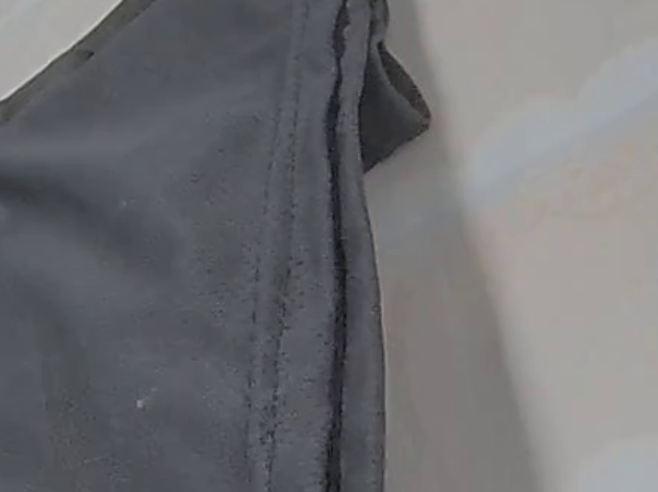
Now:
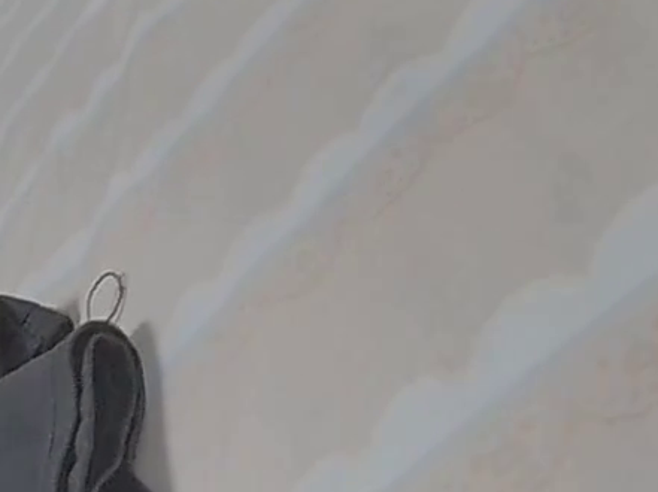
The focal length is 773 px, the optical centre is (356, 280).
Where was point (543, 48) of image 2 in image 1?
out of view
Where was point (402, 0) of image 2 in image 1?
out of view
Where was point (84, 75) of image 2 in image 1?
out of view
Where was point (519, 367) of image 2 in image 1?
out of view
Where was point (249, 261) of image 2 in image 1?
out of view
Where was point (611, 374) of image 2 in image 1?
out of view
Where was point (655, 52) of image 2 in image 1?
out of view
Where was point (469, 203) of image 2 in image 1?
out of view
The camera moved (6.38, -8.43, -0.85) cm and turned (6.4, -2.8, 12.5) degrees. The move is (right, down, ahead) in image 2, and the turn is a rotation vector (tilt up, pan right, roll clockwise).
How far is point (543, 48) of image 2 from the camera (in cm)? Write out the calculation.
Same point in image 1: out of view, so can't triangulate
Estimated depth ≈ 16.3 cm
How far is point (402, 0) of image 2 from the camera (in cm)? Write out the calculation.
Same point in image 1: out of view, so can't triangulate
Estimated depth ≈ 20.3 cm
